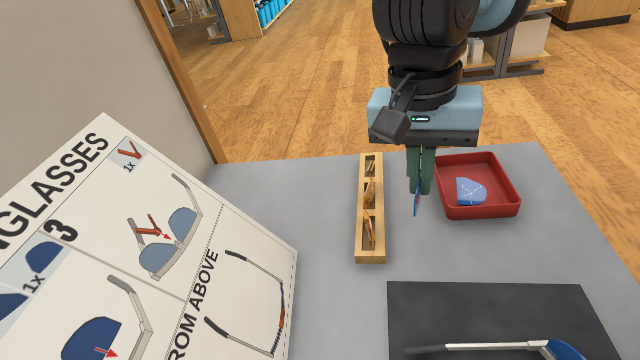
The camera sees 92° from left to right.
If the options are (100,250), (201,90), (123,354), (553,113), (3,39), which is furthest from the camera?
(201,90)

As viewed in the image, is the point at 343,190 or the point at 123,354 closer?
the point at 123,354

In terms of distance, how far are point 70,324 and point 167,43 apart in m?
0.507

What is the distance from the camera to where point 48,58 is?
37.5 centimetres

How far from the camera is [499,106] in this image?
229.8 cm

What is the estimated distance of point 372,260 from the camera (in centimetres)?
43.1

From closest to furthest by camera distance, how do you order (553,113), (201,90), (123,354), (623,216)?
(123,354) → (623,216) → (553,113) → (201,90)

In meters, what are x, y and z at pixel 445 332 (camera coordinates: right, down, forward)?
(0.140, 0.170, 0.347)

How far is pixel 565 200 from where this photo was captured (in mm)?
459

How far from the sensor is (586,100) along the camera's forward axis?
7.079 feet

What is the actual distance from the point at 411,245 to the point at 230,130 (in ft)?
8.464

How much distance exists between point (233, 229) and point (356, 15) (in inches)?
221.92

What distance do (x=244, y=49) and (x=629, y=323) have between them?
523.4 centimetres

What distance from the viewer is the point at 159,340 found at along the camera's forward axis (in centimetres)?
26.0

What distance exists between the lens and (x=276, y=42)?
4817 mm

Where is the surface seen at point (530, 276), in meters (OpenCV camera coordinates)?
(0.258, 0.118, 0.381)

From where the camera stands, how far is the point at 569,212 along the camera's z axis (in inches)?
17.40

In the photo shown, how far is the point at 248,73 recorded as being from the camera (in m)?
3.918

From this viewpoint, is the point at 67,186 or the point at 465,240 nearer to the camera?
the point at 67,186

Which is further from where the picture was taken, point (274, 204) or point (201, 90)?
point (201, 90)

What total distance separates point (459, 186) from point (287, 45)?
4580 millimetres

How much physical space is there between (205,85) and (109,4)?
3.689 metres

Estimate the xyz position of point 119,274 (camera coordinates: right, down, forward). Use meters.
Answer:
(-0.168, 0.079, 0.261)
